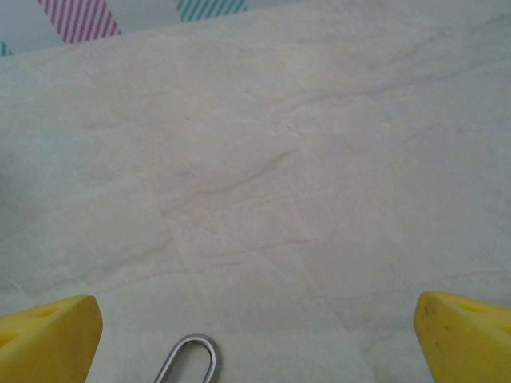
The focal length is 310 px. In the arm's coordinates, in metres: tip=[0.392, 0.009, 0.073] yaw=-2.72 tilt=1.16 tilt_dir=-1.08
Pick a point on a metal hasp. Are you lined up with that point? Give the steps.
Metal hasp: pixel (201, 339)
Going straight down, the gripper lands at: (278, 358)
Error right in the picture ≈ -0.036 m
Error up in the picture ≈ 0.010 m
Picture right, in the arm's axes = (cos(yaw), sin(yaw)) = (cos(-2.72), sin(-2.72)) = (-0.912, -0.409)
Picture up, in the arm's axes = (-sin(yaw), cos(yaw)) = (0.409, -0.912)
Move = error right · picture right + error up · picture up = -0.036 · (-0.912, -0.409) + 0.010 · (0.409, -0.912) = (0.037, 0.006) m
Target = tip + move = (0.392, 0.009) + (0.037, 0.006) = (0.429, 0.015) m
Length of the move = √(0.037² + 0.006²) = 0.037 m
Lined up (within 0.02 m)? 0.037 ≥ 0.02, so no
